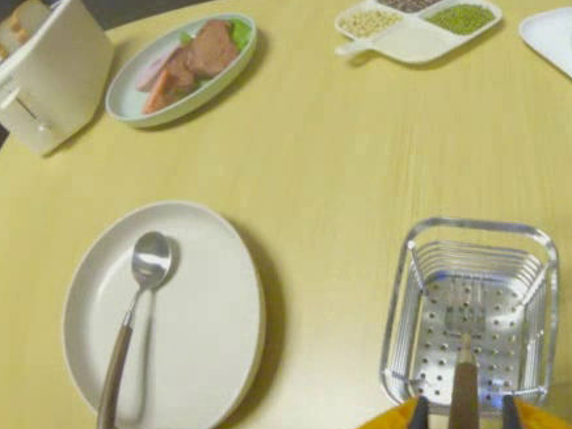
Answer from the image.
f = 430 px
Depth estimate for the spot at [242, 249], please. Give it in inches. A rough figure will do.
around 13 inches

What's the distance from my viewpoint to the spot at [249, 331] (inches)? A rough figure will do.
around 12 inches

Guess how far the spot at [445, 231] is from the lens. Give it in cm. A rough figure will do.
around 30 centimetres

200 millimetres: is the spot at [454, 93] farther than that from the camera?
yes

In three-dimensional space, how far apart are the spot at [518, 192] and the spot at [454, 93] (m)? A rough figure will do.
around 0.14 metres

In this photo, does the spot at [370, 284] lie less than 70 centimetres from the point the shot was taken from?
yes

